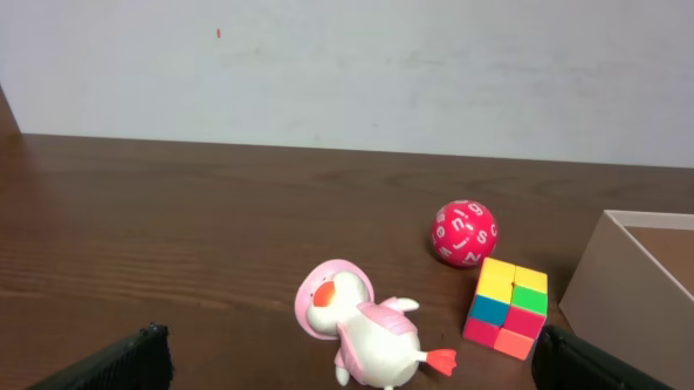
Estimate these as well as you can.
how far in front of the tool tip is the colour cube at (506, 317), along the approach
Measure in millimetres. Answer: approx. 143 millimetres
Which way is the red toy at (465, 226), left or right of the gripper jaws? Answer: right
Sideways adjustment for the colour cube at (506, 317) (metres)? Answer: 0.116 metres to the right
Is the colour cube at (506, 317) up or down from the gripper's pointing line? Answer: down
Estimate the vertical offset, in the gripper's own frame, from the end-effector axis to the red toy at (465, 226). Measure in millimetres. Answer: 92 millimetres down
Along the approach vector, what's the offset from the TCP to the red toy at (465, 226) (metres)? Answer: approx. 0.234 metres
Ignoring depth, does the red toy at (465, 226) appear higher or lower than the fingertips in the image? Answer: higher
